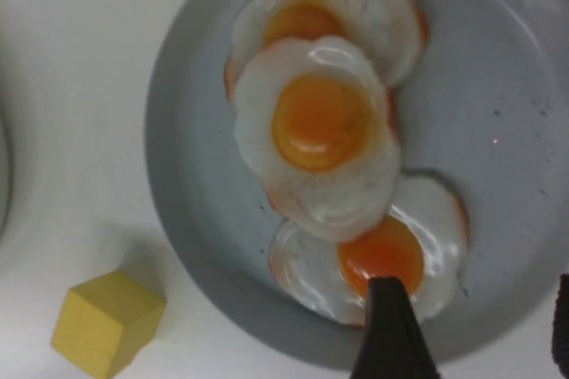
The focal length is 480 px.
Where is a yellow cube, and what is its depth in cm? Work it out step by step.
Pixel: (111, 311)
Edges: (66, 297), (142, 347)
Size in pixels = √((142 - 66)² + (347 - 297)²) = 91 px
Actual size ≈ 4.4 cm
Distance = focal length · actual size / size in pixels = 480 · 4.4 / 91 = 23.2 cm
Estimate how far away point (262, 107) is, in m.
0.206
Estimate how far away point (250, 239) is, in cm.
22.9
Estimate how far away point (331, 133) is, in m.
0.192
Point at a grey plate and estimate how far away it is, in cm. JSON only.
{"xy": [502, 99], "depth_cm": 18.9}
